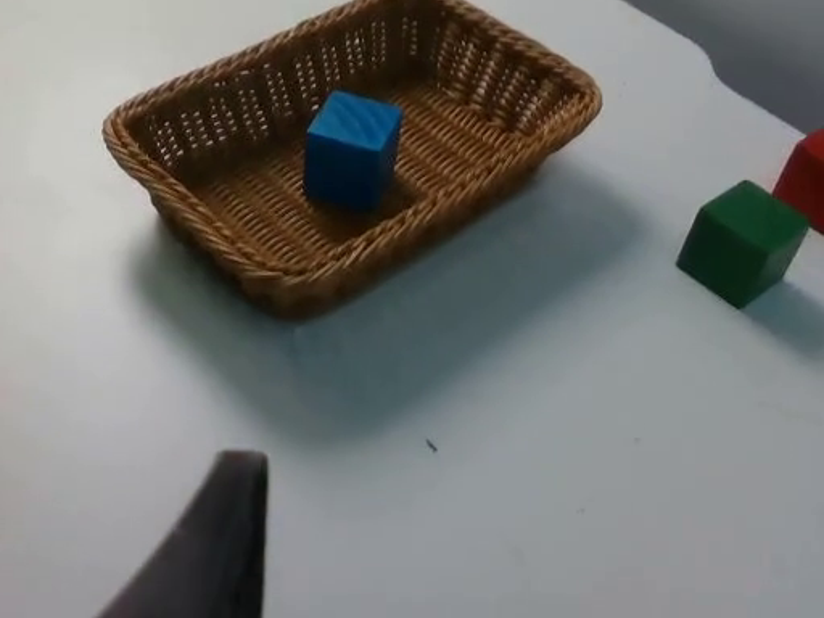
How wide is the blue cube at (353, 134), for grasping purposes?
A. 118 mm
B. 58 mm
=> B.
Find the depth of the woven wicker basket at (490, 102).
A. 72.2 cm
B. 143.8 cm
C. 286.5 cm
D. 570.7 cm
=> A.
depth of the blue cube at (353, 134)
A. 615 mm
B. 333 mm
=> A.
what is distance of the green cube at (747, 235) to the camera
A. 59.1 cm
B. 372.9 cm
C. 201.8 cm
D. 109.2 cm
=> A.
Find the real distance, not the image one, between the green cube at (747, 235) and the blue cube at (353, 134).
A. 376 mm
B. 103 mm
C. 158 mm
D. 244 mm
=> D.
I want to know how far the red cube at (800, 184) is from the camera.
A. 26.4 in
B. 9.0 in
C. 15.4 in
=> A.
